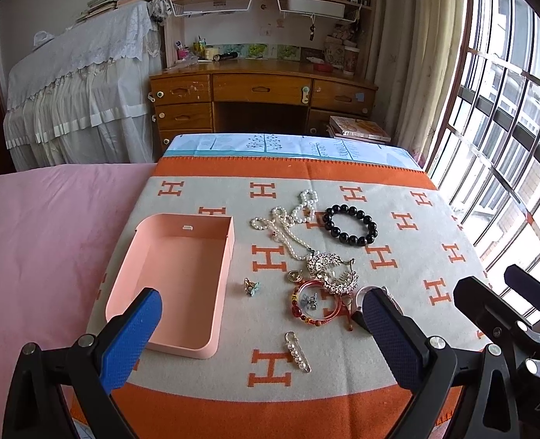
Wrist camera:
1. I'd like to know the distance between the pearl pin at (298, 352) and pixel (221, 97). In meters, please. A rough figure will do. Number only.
1.17
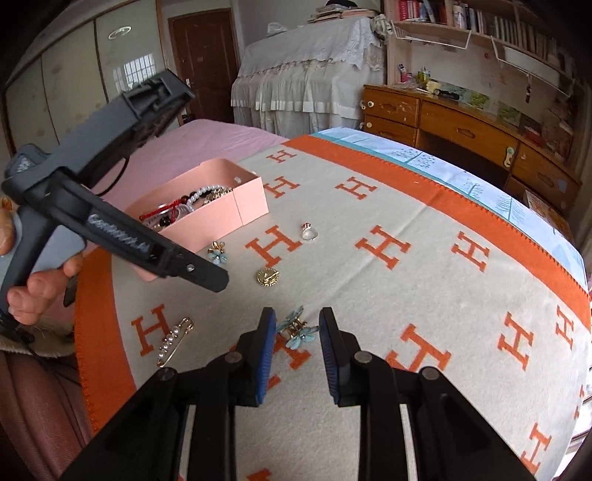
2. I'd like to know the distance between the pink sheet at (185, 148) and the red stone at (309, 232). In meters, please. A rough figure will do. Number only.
1.07
